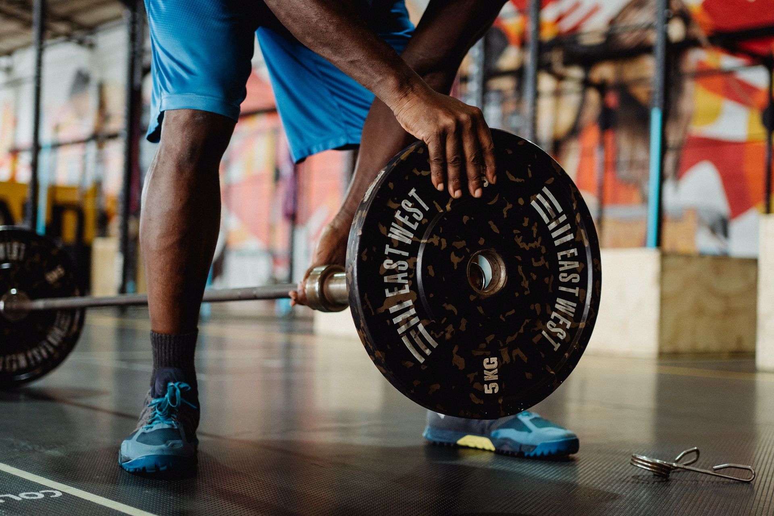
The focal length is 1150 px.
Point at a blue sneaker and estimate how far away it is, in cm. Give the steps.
Location: (504, 434)
Edges: (425, 428), (578, 443)
Apparent size = sqrt((578 - 425)**2 + (443 - 428)**2) = 154 px
Actual size ~ 27.1 cm
Distance from the camera = focal length * actual size / apparent size = 1150 * 27.1 / 154 = 202.4 cm
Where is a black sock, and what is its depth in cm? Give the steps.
Location: (173, 360)
Edges: (161, 394), (174, 335)
Apparent size = sqrt((174 - 161)**2 + (394 - 335)**2) = 60 px
Actual size ~ 10.2 cm
Distance from the camera = focal length * actual size / apparent size = 1150 * 10.2 / 60 = 195.5 cm
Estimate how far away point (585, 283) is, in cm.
165.3
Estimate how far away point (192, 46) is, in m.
1.873
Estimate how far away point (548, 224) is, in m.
1.641
